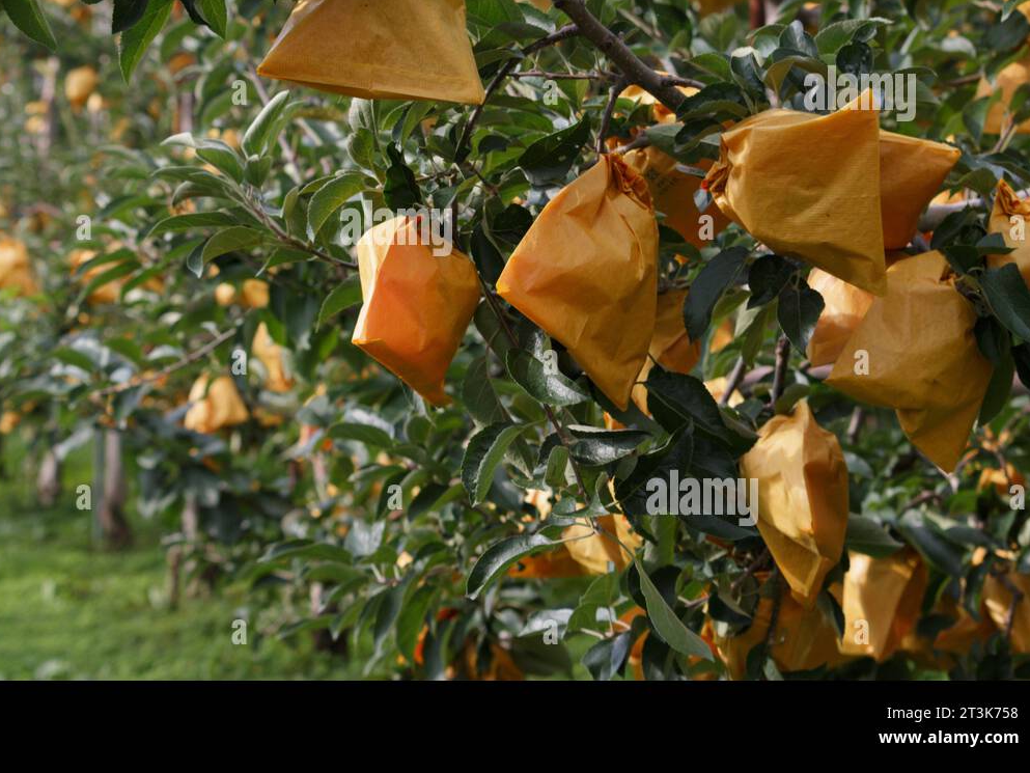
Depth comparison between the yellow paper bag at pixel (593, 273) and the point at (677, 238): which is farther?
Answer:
It would be the point at (677, 238).
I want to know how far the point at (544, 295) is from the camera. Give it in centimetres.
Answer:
I'd estimate 121.7cm.
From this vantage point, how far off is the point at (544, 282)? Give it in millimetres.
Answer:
Somewhere near 1215mm.
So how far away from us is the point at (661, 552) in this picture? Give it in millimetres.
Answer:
Estimated at 1493mm.
